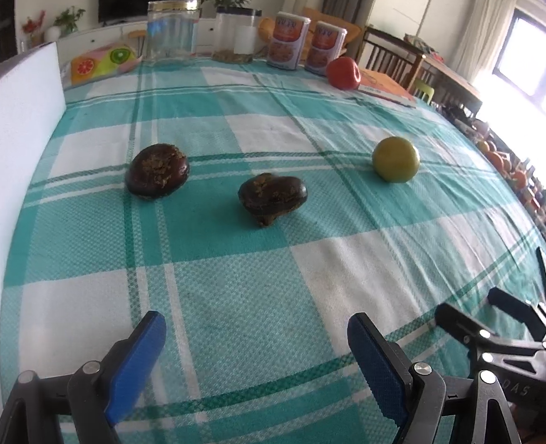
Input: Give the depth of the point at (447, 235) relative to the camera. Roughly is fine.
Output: roughly 9 in
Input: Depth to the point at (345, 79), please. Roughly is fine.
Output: roughly 16 in
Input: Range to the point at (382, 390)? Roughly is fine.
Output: roughly 3 in
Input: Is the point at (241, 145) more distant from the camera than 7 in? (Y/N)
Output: Y
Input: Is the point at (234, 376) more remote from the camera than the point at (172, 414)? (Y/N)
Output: Y
